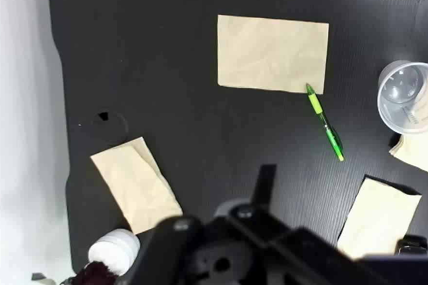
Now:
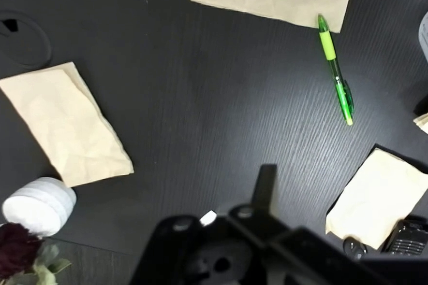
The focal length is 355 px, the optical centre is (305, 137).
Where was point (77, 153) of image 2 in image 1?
[142, 206]
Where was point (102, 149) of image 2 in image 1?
[159, 200]
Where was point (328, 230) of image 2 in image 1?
hidden
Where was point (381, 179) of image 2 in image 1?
[375, 204]
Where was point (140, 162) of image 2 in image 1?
[188, 208]
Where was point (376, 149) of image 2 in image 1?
[366, 179]
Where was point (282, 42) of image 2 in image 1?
[283, 105]
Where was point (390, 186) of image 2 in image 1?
[384, 209]
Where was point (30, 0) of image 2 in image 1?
[118, 99]
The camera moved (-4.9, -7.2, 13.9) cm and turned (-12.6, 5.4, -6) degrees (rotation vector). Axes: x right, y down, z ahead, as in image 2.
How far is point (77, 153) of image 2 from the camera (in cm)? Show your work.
Match in image 1: (142, 206)
Lens distortion: small
Corrected for the turn = (142, 206) rotated by (12.6, -5.4, 6) degrees = (100, 109)
Parallax in y = 109 - 153 = -44 px
Pixels from centre = 109 - 137 = -28 px
Depth = (focal length * move down - pixels from centre * move ahead) / parallax = (355 * (-7.2) - (-28) * 13.9) / (-44) = (-2556 - (-389.2)) / (-44) = -2166.8 / (-44) = 49.2 cm
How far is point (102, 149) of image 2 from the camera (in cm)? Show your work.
Match in image 1: (159, 200)
Lens distortion: small
Corrected for the turn = (159, 200) rotated by (12.6, -5.4, 6) degrees = (118, 105)
Parallax in y = 105 - 149 = -44 px
Pixels from centre = 105 - 137 = -32 px
Depth = (focal length * move down - pixels from centre * move ahead) / parallax = (355 * (-7.2) - (-32) * 13.9) / (-44) = (-2556 - (-444.8)) / (-44) = -2111.2 / (-44) = 48.0 cm
